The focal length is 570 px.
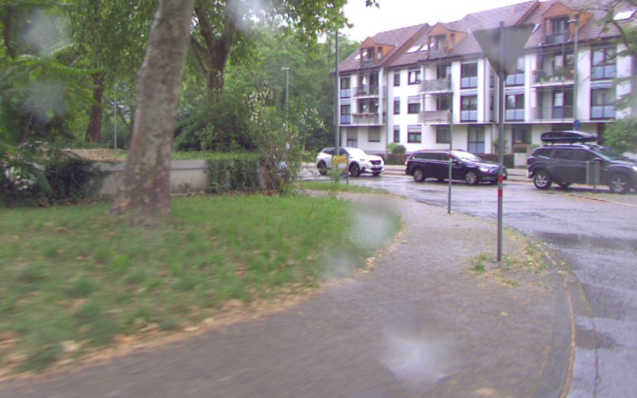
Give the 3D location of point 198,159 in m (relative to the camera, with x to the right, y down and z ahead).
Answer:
(-3.12, -0.96, 14.59)

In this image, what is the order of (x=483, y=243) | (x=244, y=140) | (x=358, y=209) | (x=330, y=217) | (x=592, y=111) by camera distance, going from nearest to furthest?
(x=483, y=243) → (x=330, y=217) → (x=358, y=209) → (x=244, y=140) → (x=592, y=111)

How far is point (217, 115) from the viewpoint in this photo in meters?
17.2

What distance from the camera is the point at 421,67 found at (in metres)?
54.8

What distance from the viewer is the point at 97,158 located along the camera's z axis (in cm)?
1443

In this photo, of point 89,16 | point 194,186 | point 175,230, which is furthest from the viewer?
point 89,16

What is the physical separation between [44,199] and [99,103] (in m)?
2.48

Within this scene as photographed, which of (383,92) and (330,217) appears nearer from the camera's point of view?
(330,217)

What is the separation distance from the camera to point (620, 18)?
117 ft

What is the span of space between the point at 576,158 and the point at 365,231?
15.4m

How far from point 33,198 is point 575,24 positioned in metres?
42.1

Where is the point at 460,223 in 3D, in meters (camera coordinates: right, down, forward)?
(2.85, 0.44, 12.40)

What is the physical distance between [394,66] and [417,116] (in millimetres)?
5405

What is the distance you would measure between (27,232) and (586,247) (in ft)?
27.8

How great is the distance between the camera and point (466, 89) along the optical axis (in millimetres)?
49986

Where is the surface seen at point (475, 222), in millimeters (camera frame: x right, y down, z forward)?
(3190, 435, 12628)

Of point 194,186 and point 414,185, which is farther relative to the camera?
point 414,185

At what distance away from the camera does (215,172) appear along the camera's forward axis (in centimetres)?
1478

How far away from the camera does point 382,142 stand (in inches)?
2336

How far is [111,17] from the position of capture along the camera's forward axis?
19069mm

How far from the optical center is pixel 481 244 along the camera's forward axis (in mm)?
9673

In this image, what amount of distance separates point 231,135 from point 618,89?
113 feet
